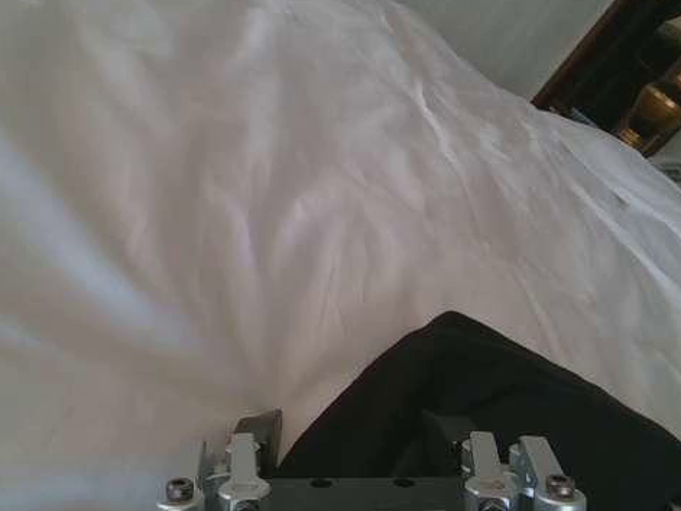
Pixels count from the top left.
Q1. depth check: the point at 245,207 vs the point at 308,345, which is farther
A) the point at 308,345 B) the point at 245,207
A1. B

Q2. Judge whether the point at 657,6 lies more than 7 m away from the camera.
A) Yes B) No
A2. B

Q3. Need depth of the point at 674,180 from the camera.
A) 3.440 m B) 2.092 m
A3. B

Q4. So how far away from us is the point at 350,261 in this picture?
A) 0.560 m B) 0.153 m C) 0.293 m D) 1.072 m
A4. C

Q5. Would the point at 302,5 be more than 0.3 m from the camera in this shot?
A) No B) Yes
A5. B

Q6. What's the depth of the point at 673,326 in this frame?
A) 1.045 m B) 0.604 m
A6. B

